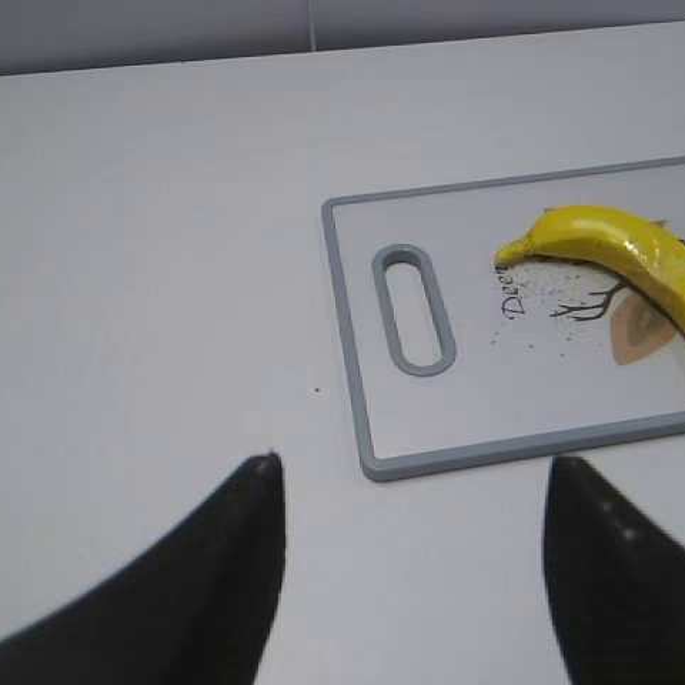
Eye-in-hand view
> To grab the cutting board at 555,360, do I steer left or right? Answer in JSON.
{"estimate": "right"}
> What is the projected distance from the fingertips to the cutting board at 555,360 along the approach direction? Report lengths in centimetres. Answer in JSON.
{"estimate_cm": 27.5}
